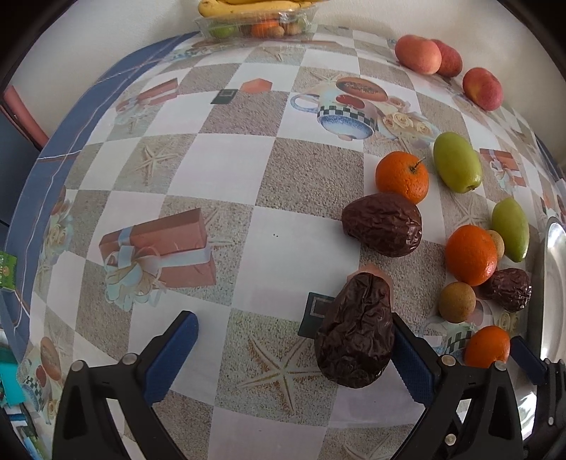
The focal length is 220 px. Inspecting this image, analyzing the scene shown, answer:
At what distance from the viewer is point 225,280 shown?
0.386 ft

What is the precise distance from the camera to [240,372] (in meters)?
0.104

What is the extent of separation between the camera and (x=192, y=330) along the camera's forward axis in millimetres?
101

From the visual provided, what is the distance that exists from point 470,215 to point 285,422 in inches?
7.95

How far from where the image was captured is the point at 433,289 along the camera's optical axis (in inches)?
4.52

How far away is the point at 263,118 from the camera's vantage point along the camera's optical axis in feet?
0.503

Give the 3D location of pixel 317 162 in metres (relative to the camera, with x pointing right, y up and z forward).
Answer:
(0.021, 0.059, 0.140)

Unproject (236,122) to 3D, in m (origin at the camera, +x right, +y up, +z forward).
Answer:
(-0.041, 0.104, 0.153)

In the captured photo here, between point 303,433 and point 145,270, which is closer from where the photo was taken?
point 303,433

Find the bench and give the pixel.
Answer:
(226,170)

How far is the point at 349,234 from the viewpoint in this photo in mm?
115

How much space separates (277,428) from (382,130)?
0.747 ft

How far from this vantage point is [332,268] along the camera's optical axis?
0.392 ft

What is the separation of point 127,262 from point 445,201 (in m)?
0.238

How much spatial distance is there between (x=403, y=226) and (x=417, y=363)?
6.5cm

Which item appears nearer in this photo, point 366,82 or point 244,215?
point 244,215

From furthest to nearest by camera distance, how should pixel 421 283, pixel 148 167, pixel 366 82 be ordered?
pixel 366 82 → pixel 148 167 → pixel 421 283

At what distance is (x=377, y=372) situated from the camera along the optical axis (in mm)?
79
